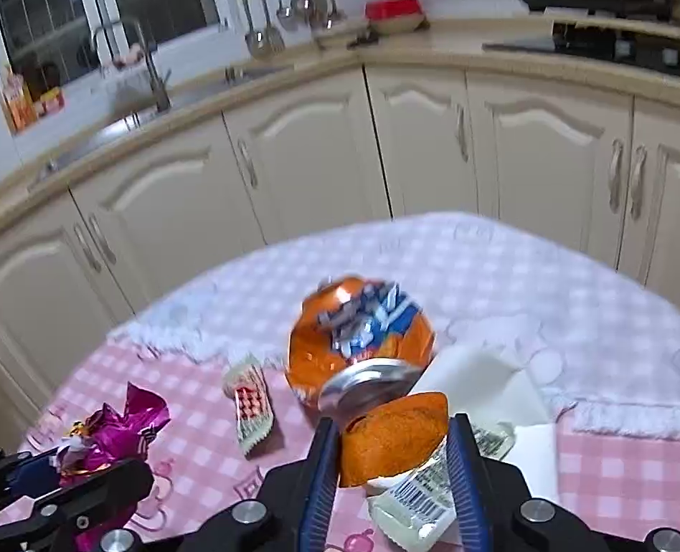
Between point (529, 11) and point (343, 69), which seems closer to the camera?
point (529, 11)

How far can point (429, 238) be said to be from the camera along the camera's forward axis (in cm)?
40.2

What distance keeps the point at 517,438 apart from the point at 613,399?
0.076 metres

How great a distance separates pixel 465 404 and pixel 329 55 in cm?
127.5

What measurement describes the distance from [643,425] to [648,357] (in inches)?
2.19

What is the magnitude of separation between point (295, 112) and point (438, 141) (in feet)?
1.300

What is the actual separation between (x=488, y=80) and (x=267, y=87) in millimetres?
566

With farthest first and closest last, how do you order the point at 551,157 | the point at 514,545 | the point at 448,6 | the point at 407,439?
the point at 448,6 > the point at 551,157 > the point at 407,439 > the point at 514,545

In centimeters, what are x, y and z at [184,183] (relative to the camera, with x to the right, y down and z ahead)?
(-40.2, -24.1, 108.0)

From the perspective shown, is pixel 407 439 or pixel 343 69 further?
pixel 343 69

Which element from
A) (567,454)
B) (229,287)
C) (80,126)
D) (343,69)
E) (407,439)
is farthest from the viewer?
(80,126)

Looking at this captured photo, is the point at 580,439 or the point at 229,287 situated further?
the point at 229,287

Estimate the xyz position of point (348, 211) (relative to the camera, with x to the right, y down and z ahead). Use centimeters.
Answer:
(2.6, -20.2, 137.3)

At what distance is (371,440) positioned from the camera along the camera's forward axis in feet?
0.378

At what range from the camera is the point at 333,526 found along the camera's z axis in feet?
0.667

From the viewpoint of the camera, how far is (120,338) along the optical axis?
1.317 feet

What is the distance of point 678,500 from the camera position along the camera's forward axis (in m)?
0.152

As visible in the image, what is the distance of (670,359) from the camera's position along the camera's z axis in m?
0.221

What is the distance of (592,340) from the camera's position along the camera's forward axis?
25.5 cm

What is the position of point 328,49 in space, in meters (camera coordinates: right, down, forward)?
(-0.064, -0.846, 1.506)

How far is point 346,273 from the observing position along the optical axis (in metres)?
0.389

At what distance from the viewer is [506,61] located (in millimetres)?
763

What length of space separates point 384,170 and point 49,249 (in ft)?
3.256
